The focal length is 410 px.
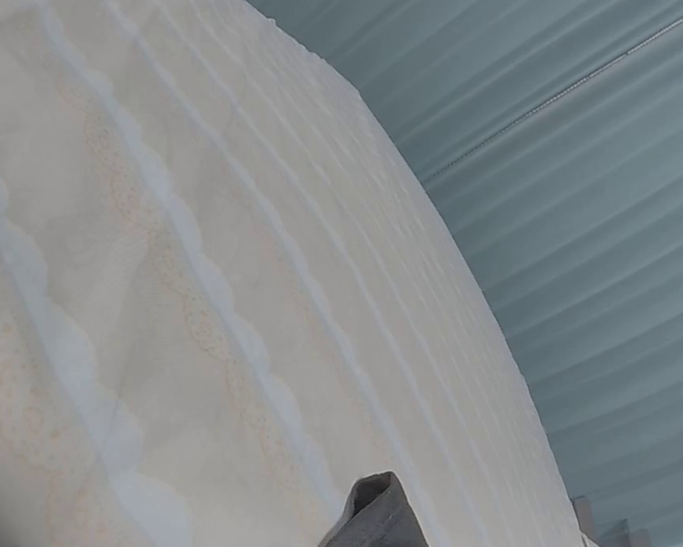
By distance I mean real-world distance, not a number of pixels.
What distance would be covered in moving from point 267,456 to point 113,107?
171mm

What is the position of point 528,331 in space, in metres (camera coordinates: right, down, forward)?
(0.668, 0.178, 1.461)

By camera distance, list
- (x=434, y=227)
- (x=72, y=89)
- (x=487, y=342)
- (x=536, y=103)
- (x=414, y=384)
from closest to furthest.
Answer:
(x=72, y=89), (x=414, y=384), (x=487, y=342), (x=434, y=227), (x=536, y=103)

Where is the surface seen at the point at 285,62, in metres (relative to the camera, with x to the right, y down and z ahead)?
(-0.066, -0.310, 0.589)

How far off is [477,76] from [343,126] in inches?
38.69

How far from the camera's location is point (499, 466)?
454 millimetres

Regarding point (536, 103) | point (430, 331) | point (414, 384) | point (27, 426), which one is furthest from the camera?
point (536, 103)

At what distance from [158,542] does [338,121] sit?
2.102 ft

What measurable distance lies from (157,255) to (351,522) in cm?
13.5

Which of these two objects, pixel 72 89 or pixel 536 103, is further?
pixel 536 103

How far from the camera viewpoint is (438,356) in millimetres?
418

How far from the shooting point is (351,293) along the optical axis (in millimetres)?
293

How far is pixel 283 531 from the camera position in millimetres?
126

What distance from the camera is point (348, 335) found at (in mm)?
252

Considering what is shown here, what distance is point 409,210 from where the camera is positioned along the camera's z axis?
2.412ft

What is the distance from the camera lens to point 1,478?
0.196 ft

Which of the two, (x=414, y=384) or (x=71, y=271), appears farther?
(x=414, y=384)

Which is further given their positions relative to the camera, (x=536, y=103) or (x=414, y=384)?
(x=536, y=103)

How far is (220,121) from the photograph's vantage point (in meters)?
0.264

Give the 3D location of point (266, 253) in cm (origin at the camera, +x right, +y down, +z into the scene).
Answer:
(-3.9, -1.1, 21.7)

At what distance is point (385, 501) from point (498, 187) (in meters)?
1.419

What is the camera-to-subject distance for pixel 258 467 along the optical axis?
0.131 meters

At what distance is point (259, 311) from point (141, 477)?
100mm
